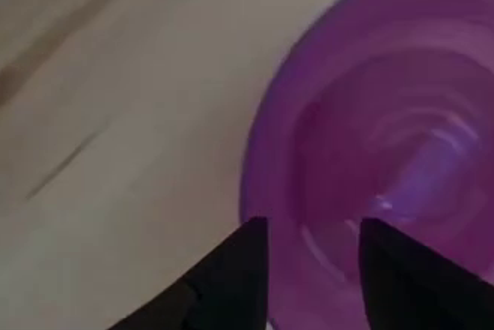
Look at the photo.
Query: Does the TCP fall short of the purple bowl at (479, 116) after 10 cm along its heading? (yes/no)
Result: no
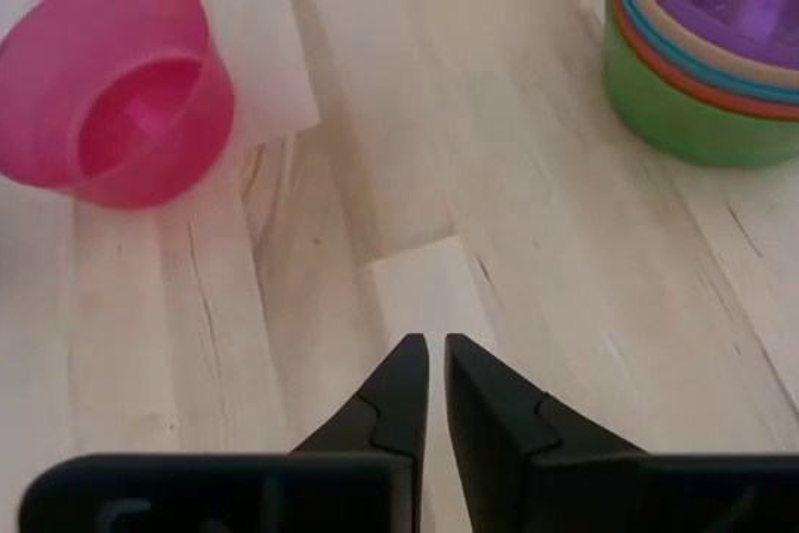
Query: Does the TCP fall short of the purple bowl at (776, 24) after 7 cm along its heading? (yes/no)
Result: yes
